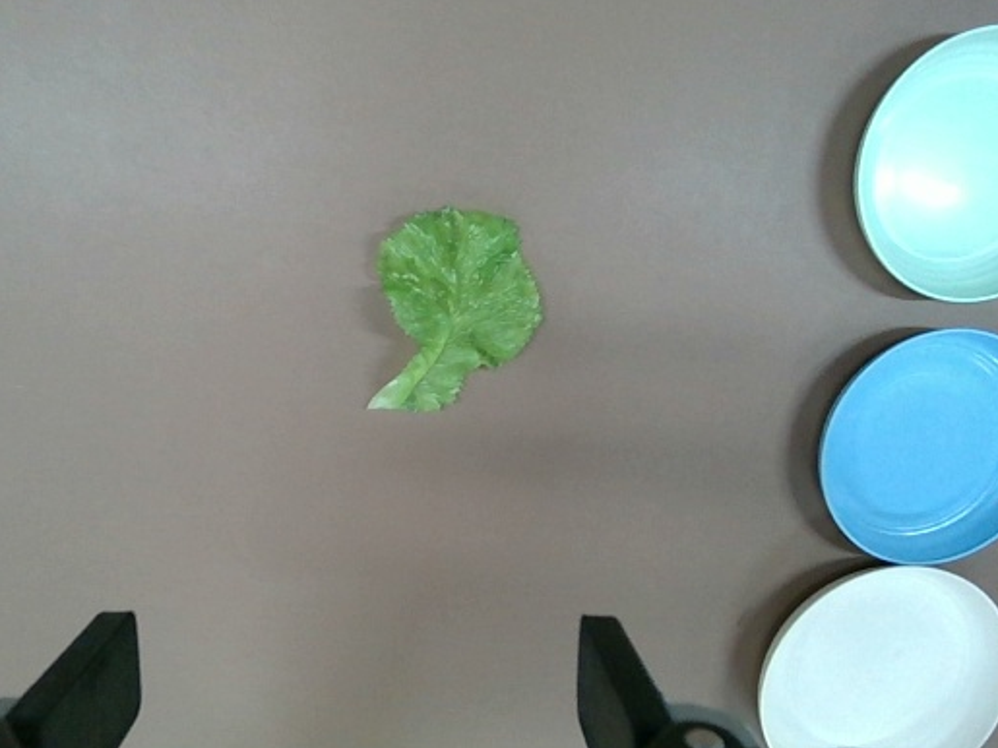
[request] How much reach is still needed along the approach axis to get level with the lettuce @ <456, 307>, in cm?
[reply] 39.1 cm ahead.
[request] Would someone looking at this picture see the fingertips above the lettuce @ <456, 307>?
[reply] No.
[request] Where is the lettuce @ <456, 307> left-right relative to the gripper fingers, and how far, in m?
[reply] Around 0.047 m right.
